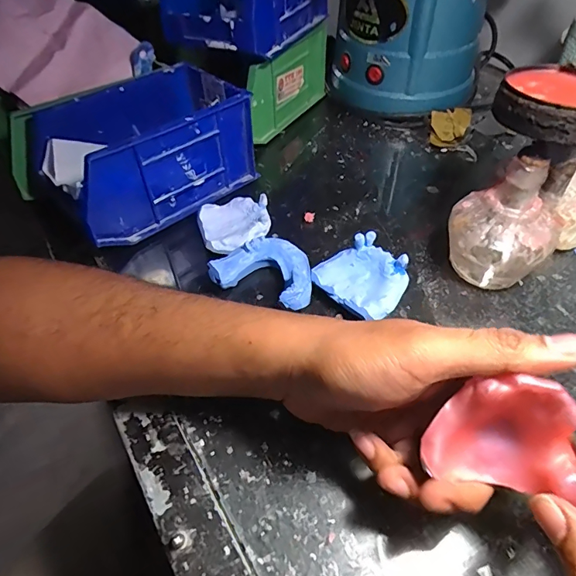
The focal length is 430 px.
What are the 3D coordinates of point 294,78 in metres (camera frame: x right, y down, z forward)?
(0.008, -0.235, 0.482)

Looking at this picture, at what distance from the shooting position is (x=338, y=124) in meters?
0.507

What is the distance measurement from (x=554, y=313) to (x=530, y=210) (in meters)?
0.084

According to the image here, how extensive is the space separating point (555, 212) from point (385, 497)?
10.31 inches

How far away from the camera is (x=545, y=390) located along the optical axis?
171 mm

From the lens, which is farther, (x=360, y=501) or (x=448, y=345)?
(x=360, y=501)

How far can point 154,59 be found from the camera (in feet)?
1.331

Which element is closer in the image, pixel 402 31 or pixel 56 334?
pixel 56 334

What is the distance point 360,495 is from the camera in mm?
238

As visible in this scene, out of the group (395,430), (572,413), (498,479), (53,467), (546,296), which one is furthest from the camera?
(53,467)

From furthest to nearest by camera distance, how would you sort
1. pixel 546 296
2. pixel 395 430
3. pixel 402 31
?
pixel 402 31, pixel 546 296, pixel 395 430

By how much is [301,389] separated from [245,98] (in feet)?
0.870

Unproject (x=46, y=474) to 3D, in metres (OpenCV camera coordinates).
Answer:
(-0.565, 0.439, 1.042)

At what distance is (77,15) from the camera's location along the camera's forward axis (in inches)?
15.51

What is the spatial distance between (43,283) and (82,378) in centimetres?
5.9

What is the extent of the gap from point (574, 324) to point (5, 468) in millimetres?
1224

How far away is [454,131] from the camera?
0.472 meters

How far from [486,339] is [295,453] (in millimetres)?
134

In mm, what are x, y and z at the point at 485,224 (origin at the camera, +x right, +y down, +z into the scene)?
(139, -44, 297)

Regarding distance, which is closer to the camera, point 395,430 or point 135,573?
point 395,430

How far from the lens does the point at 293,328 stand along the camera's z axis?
0.700 feet

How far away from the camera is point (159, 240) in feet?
1.259

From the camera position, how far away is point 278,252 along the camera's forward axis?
0.344 meters
